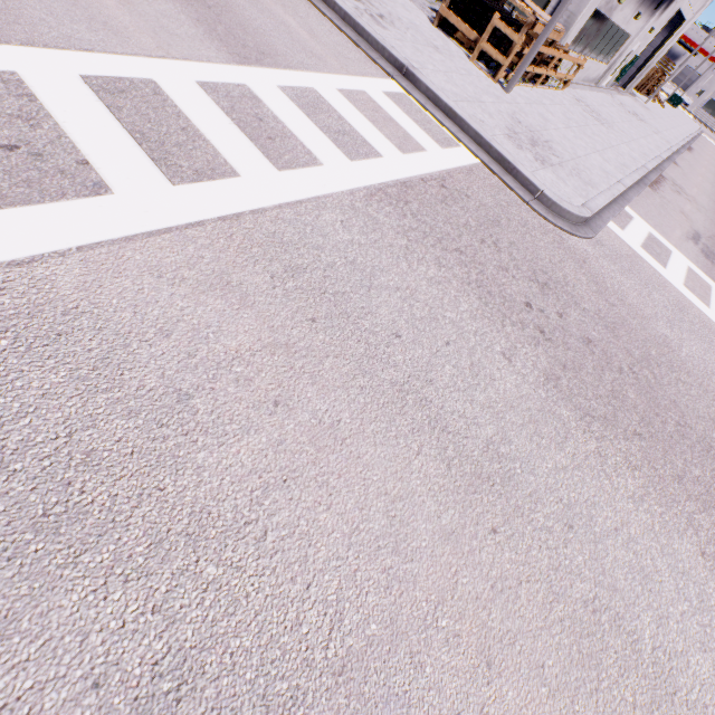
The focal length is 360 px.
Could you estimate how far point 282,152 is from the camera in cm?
486

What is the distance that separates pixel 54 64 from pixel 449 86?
8199 mm

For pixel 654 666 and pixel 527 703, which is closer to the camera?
pixel 527 703

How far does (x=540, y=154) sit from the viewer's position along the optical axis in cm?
894

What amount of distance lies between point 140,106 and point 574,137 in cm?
1283

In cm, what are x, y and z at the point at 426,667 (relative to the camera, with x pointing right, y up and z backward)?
(46, -207, -239)

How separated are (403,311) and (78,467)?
3.24 m

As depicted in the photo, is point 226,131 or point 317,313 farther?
point 226,131

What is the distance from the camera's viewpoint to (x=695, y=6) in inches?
952

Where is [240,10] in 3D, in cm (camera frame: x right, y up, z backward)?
(-221, 655, -675)

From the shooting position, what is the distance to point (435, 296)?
4.57 metres

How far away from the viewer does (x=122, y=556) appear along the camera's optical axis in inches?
81.2

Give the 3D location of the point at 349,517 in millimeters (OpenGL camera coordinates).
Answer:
(-63, -1209, -2695)

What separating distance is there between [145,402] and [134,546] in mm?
923

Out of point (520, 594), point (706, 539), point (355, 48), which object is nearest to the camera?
point (520, 594)

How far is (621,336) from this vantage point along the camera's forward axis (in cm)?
612

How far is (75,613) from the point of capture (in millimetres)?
1871

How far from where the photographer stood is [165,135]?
408 centimetres

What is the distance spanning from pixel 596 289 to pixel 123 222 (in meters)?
7.45

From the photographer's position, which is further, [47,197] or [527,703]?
[47,197]

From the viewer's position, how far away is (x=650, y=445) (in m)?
4.80

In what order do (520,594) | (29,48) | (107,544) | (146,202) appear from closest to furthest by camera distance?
(107,544) < (520,594) < (146,202) < (29,48)

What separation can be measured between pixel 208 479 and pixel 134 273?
6.13 feet
